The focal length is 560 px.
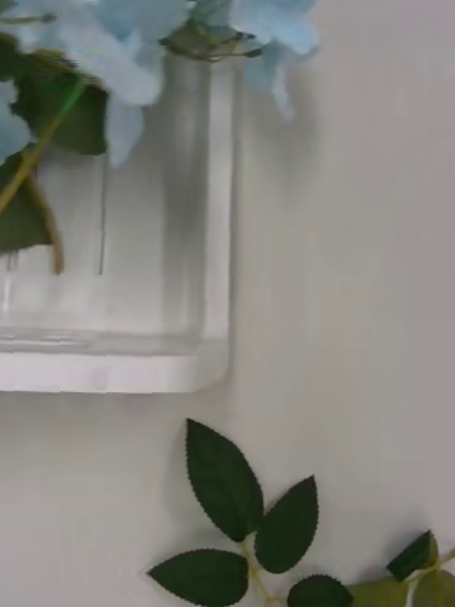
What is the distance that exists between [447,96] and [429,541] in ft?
0.973

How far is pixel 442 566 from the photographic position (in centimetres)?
36.0

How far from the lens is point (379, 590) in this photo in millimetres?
341

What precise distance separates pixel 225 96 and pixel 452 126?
17.0 cm

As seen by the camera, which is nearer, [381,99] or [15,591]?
[15,591]

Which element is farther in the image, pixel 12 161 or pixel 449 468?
pixel 449 468

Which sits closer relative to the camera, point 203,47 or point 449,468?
point 203,47

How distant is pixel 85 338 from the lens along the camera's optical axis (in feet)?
1.014

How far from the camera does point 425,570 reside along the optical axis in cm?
35.3

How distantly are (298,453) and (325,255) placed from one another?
126 mm

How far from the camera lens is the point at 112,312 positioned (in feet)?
1.052

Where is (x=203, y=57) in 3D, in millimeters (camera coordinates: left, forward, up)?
(13, 314, 136)

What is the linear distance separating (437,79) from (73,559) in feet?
1.263

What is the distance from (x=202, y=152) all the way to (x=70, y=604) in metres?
0.271

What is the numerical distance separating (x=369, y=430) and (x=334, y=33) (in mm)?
260

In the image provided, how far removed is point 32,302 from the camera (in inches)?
12.31

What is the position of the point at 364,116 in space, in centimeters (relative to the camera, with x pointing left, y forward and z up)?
(-9.0, 37.3, 12.3)

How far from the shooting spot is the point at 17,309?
1.020 feet

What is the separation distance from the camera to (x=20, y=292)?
0.312 m

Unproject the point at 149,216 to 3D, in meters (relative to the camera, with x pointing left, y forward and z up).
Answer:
(0.046, 0.330, 0.051)

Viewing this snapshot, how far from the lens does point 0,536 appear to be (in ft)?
1.015
